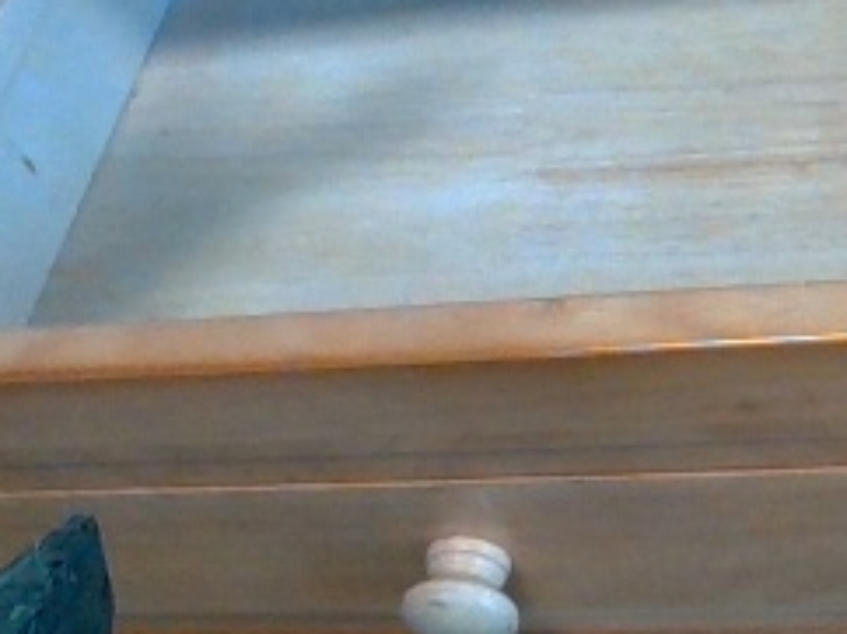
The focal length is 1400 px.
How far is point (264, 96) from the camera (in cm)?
49.0
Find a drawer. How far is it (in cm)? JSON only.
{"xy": [715, 190], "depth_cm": 41.1}
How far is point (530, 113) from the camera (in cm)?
45.2
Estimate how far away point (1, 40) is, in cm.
43.2
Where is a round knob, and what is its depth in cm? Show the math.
Pixel: (456, 611)
Endpoints: (404, 595), (509, 595)
Span in pixels = 509 - 404 = 105 px
True span: about 2.2 cm
Distance = focal length * true span / span in pixels = 1400 * 2.2 / 105 = 29.3 cm
